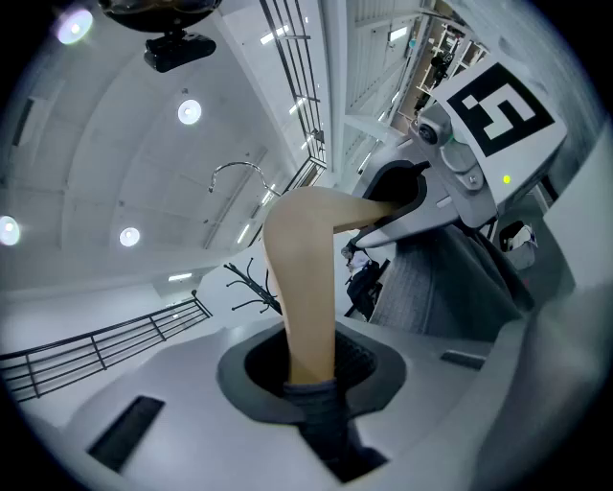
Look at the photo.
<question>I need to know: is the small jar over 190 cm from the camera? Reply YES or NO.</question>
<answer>not visible</answer>
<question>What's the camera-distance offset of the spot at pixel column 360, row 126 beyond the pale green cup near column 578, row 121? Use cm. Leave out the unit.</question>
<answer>no pale green cup visible</answer>
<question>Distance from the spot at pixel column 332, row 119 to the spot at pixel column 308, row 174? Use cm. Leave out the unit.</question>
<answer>266</answer>
